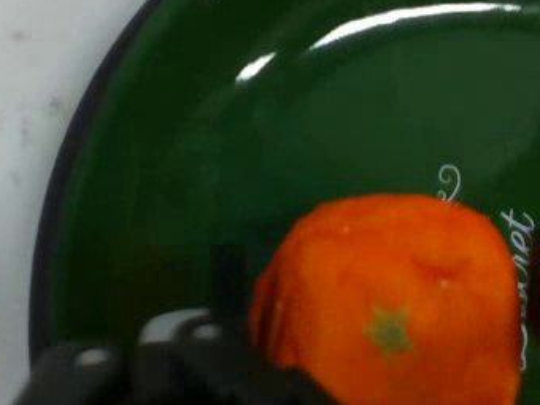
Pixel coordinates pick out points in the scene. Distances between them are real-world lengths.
(1) Please estimate how far the point at (391, 99) lies from the point at (181, 150). Answer in a sentence.
Solution: I get 5.5cm.
(2) How distant is the point at (75, 375) from the point at (159, 277)? Tell me briefly.
Solution: Roughly 9.4cm in a straight line.
(3) How far does the point at (81, 62) sit from the point at (56, 324)? Answer in a sentence.
Solution: It's about 7.3cm.
